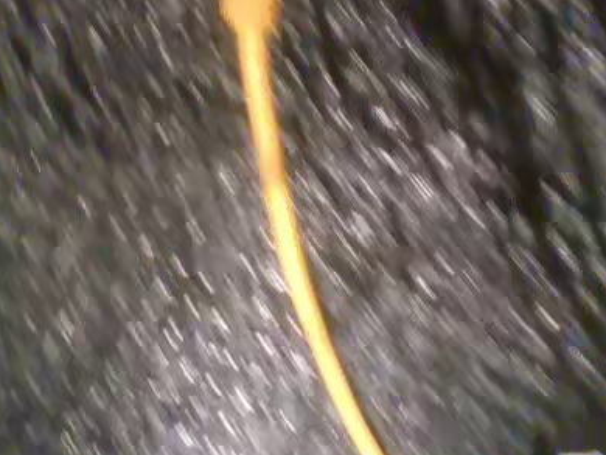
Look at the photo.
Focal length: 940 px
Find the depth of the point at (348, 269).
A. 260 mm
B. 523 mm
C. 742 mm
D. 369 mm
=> A. 260 mm
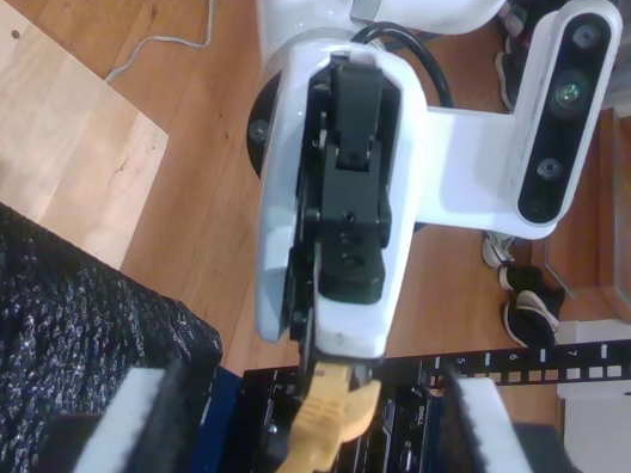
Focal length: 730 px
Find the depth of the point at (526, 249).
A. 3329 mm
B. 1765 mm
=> A. 3329 mm
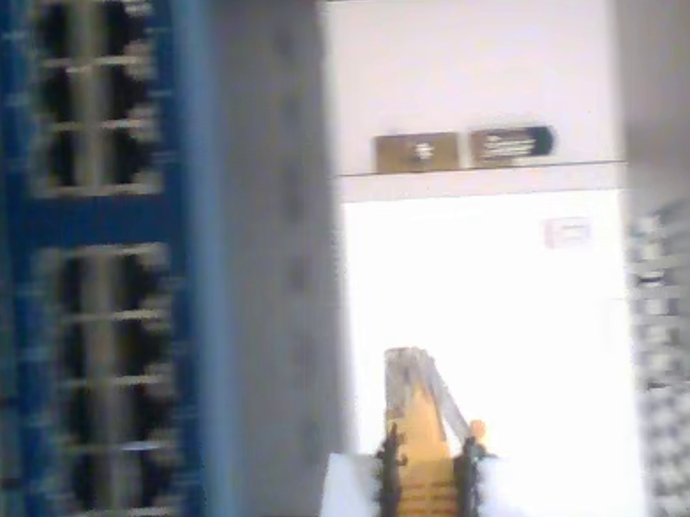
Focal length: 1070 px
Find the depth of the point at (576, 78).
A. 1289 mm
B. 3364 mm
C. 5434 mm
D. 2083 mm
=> B. 3364 mm
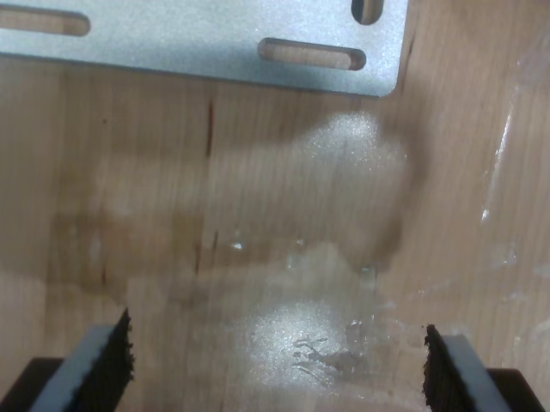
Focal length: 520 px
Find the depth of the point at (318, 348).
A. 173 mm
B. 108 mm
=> A. 173 mm
